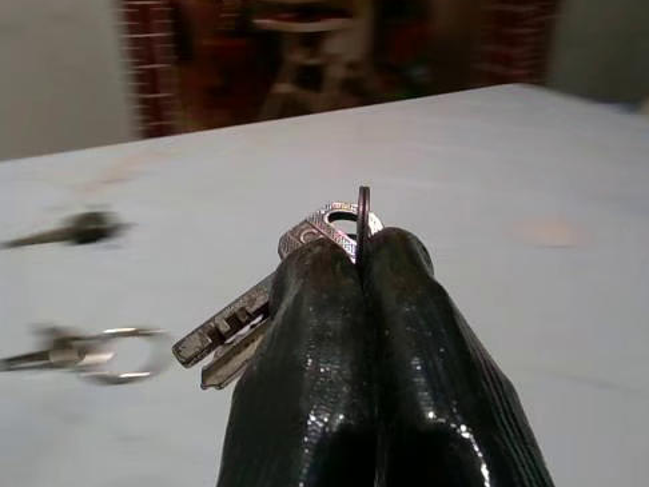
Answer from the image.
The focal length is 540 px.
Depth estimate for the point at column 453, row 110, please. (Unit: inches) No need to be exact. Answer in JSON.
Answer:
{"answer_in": 34}
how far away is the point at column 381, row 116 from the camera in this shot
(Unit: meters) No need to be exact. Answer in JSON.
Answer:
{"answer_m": 0.83}
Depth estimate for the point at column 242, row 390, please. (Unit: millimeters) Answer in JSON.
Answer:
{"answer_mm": 64}
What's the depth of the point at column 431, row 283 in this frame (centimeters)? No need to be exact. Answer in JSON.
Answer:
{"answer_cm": 8}
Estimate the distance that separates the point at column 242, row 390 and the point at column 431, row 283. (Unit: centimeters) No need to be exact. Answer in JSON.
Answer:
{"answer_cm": 3}
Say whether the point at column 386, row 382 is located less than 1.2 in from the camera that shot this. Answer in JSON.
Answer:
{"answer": false}
